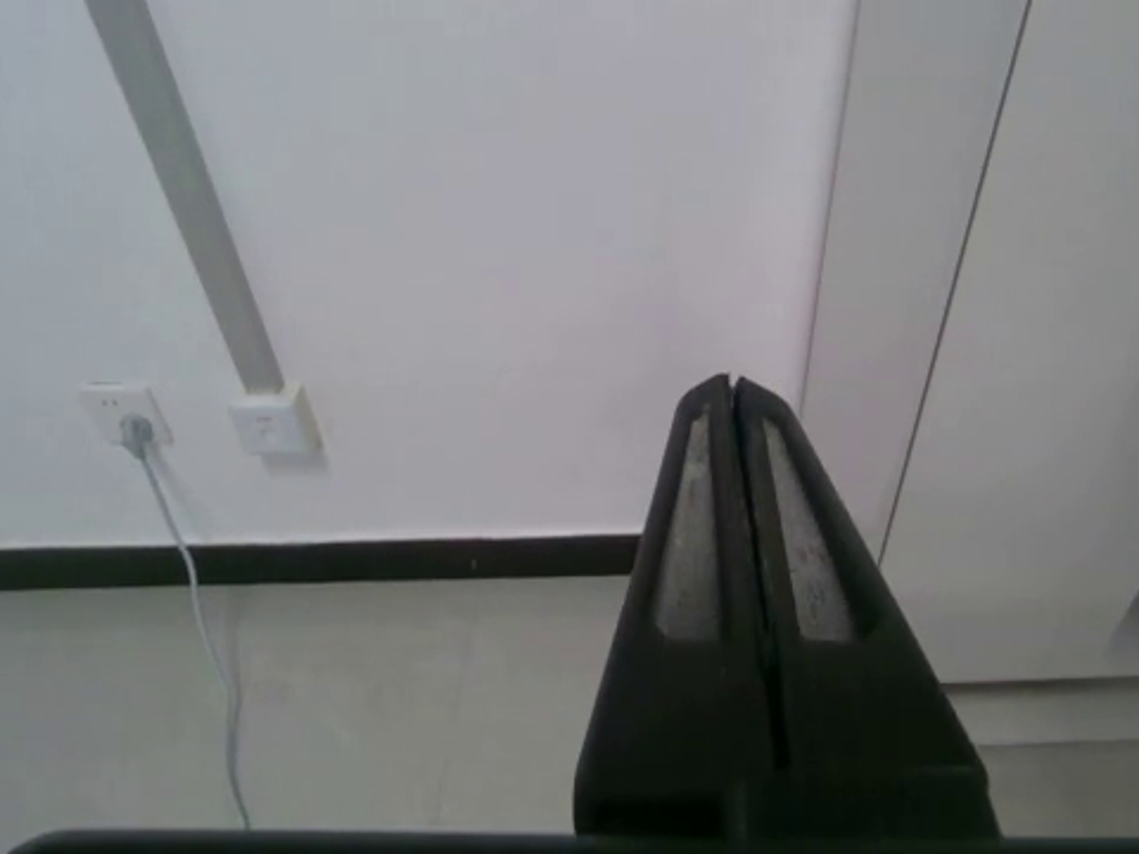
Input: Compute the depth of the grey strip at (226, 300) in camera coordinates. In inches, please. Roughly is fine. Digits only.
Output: 25
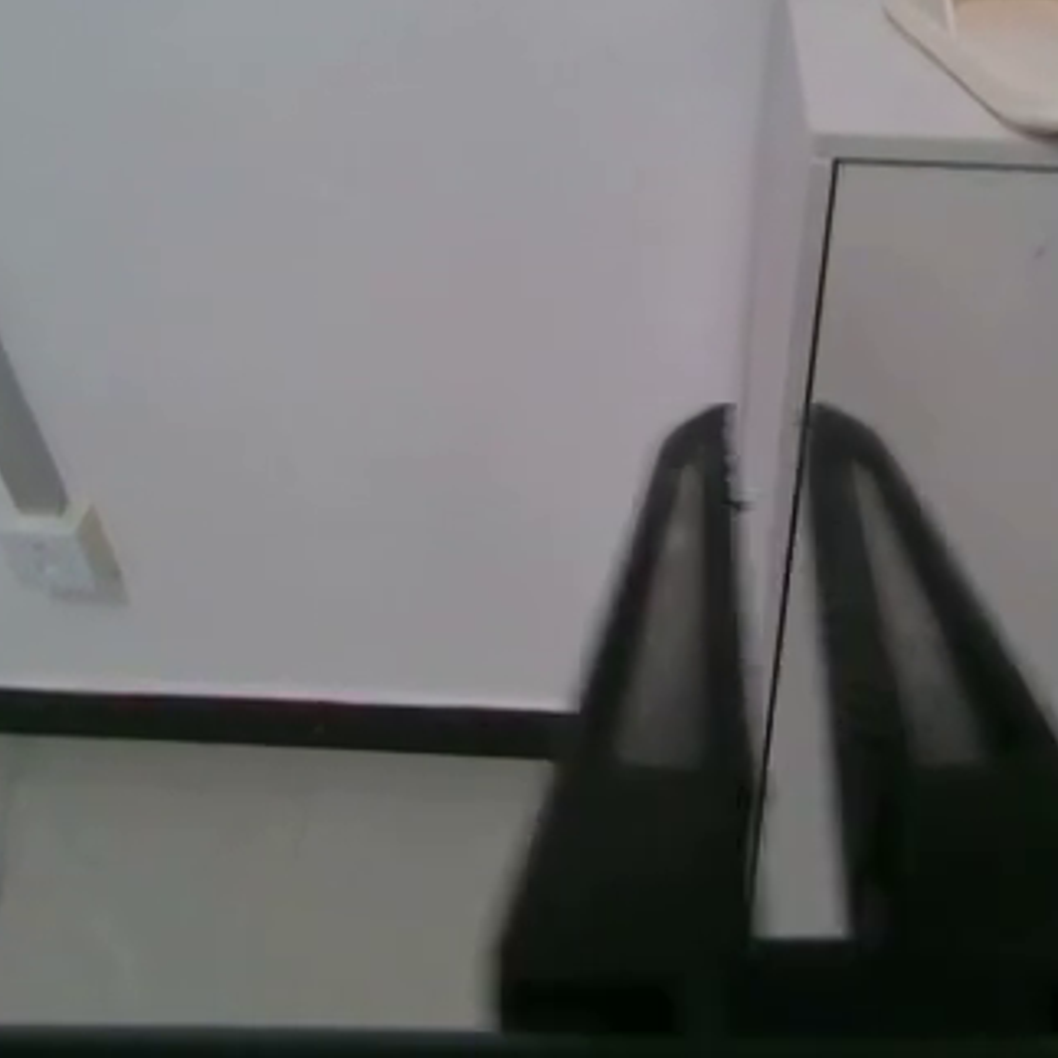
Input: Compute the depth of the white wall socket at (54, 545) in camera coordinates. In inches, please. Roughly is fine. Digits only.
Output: 30
